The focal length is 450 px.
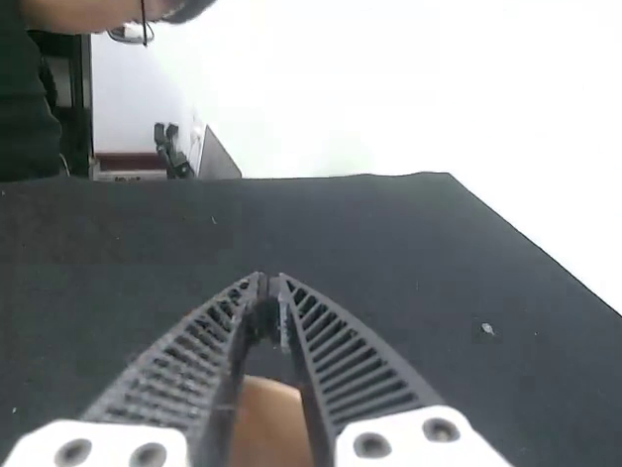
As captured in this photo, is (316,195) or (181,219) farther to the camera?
(316,195)

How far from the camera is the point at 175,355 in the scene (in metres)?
0.091

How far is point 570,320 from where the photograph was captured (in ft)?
1.031

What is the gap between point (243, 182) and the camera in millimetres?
349

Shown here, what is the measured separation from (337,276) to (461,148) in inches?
13.21

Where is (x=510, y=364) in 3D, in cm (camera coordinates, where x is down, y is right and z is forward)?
(7.7, 11.8, 27.0)

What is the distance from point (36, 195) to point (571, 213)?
0.464 metres

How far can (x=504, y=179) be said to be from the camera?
503 millimetres

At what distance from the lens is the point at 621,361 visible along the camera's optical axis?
0.965ft

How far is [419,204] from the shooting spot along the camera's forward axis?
0.386 metres

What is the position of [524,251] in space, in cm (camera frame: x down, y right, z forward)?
(1.4, 17.4, 36.9)

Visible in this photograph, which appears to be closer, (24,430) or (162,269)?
(24,430)

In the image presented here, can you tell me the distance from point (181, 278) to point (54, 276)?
65mm

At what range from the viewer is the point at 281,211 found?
33.2cm

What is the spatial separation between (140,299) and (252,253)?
7.6 cm

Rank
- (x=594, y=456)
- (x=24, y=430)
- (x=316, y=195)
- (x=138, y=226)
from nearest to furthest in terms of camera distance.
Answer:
(x=24, y=430) < (x=594, y=456) < (x=138, y=226) < (x=316, y=195)

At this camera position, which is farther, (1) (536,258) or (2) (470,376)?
(1) (536,258)

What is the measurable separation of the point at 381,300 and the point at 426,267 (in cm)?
5.6

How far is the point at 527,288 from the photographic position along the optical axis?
1.086 ft

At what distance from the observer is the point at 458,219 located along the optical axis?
1.252 ft

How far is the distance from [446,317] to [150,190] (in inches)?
8.54

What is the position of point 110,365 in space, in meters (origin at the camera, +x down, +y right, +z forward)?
(0.061, -0.093, 0.211)

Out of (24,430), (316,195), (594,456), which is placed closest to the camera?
(24,430)
